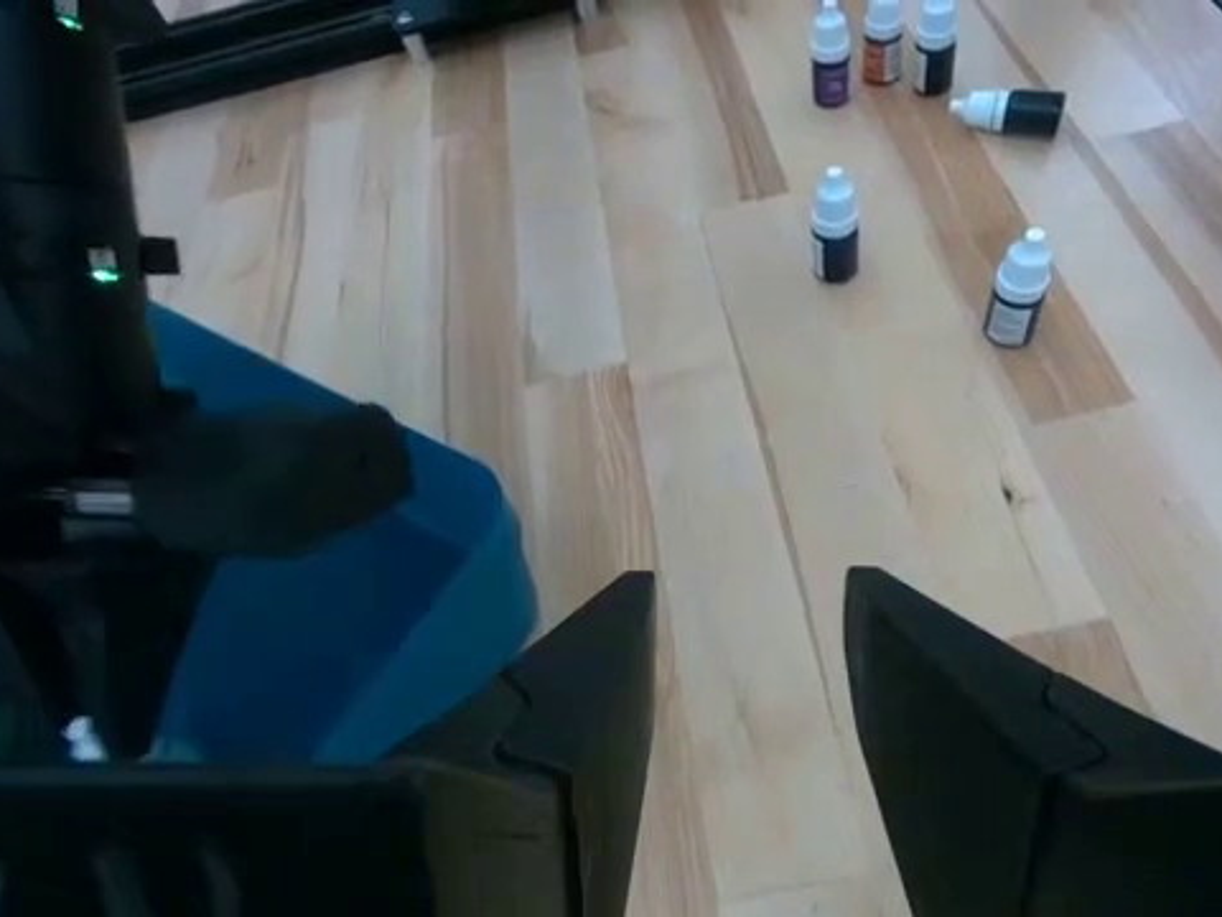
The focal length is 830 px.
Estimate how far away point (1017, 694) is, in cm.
7.0
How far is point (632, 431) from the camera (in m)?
0.321
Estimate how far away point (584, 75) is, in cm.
46.3
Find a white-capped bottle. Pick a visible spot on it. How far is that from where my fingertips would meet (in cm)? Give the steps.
Where the fingertips would meet: pixel (756, 610), depth ~ 11.0 cm
White-capped bottle: pixel (1022, 281), depth ~ 28.8 cm
Forward = object depth - fingertip depth = 28.8 - 11.0 = 17.8 cm
Right of the fingertips ~ 11.0 cm
Down from the fingertips ~ -8.4 cm
Total distance = sqrt(forward**2 + right**2 + down**2) = sqrt(17.8**2 + 11.0**2 + (-8.4)**2) = 22.5 cm
